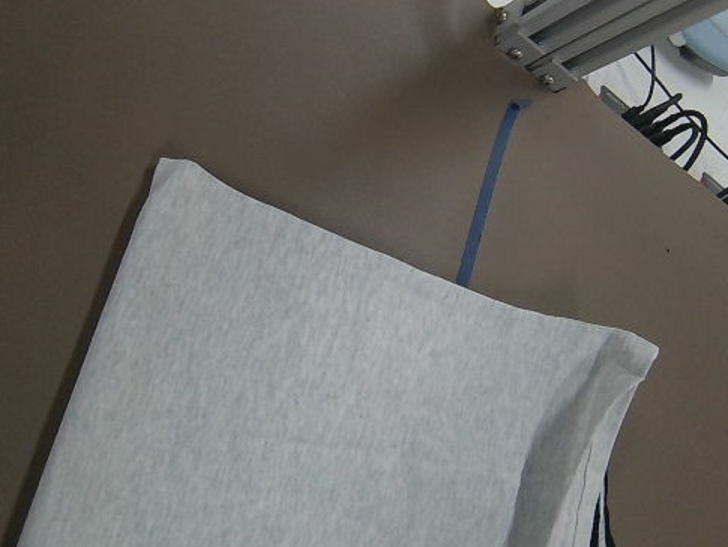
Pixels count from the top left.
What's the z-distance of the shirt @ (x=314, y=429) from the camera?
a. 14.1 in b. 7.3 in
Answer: a
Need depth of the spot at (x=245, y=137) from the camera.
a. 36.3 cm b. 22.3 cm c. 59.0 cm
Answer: a
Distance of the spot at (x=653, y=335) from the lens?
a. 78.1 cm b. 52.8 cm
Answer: b
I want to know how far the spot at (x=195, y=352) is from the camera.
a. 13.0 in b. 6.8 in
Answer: a
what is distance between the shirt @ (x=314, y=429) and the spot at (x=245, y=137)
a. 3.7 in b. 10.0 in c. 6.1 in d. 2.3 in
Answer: c
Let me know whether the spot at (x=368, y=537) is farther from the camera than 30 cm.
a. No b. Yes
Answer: b
